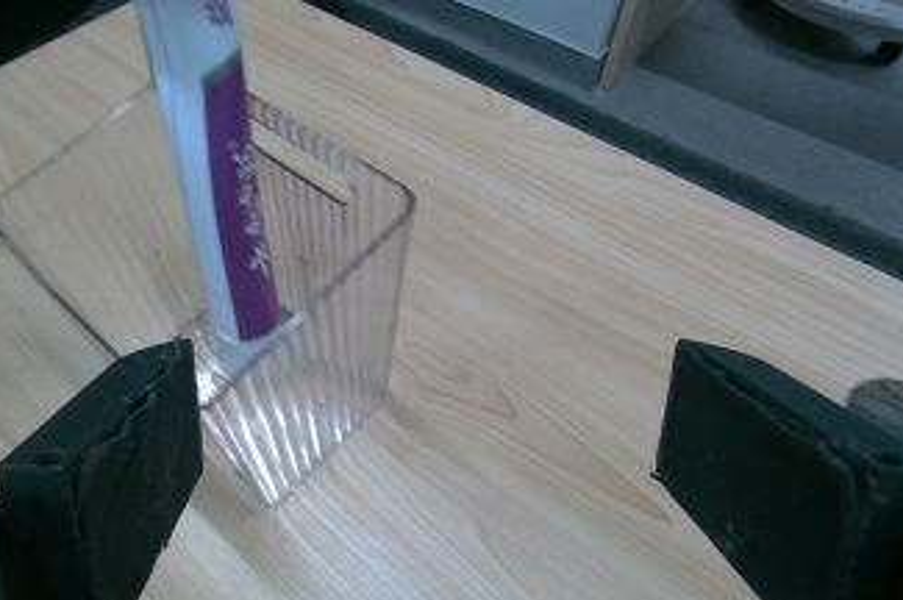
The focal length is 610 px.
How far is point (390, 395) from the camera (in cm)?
27.1
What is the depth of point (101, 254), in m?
0.232
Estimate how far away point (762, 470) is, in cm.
7.4
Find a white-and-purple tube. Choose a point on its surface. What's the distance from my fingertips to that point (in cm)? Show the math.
Where the fingertips would meet: pixel (427, 368), depth ≈ 11.2 cm
White-and-purple tube: pixel (234, 256), depth ≈ 22.5 cm
Ahead = object depth - fingertip depth = 22.5 - 11.2 = 11.3 cm
Right of the fingertips ≈ -6.3 cm
Down from the fingertips ≈ -3.5 cm
Total distance = √(ahead² + right² + down²) = √(11.3² + (-6.3)² + (-3.5)²) = 13.4 cm
